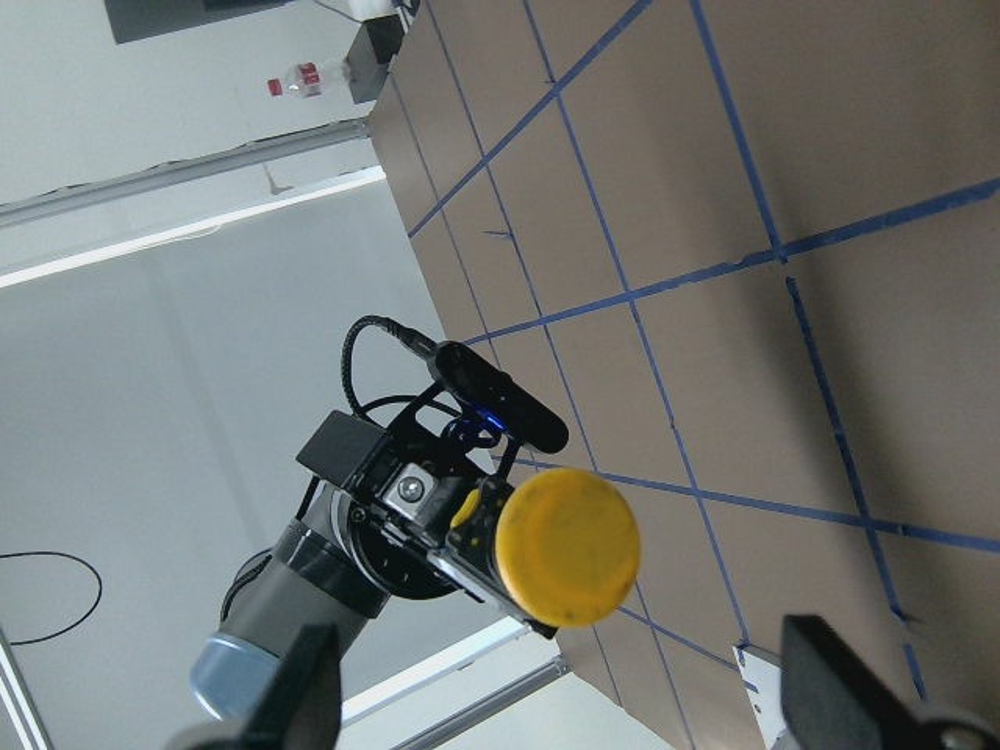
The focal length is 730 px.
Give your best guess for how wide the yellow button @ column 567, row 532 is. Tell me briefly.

Around 52 mm across.

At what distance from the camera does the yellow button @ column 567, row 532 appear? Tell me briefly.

I'd say 265 mm.

